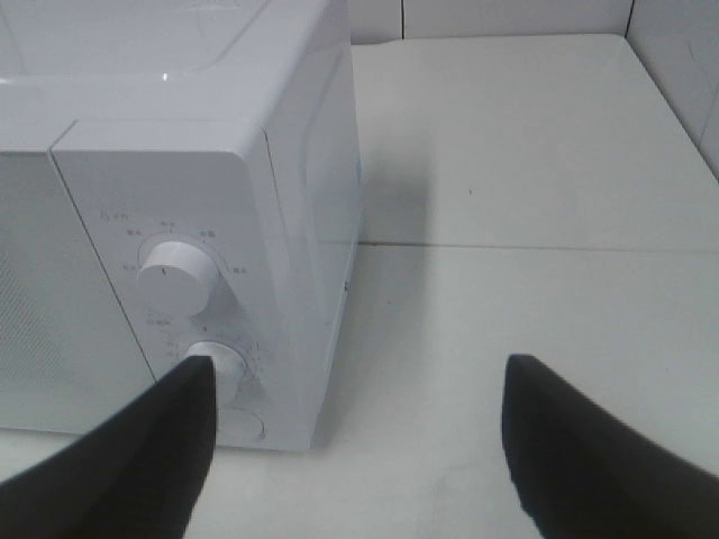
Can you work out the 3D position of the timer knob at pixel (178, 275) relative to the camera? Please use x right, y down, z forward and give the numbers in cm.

(-9.0, 1.4, 28.0)

